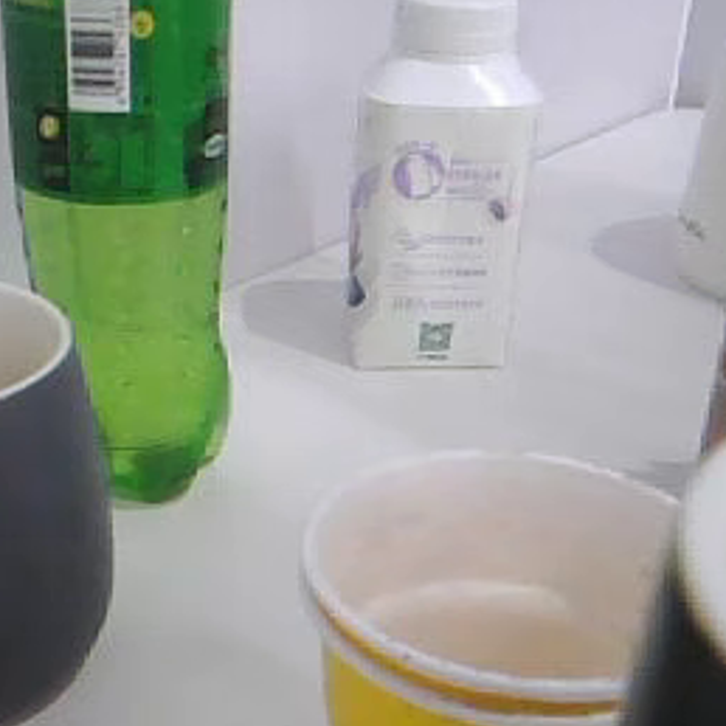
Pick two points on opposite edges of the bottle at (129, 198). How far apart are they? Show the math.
Real span ≈ 5.6 cm
Edges: (21, 198), (223, 198)
Span in the image = 223 − 21 = 202 px
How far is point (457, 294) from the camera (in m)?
0.480
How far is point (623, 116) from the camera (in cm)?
77.6
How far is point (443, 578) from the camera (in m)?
0.270
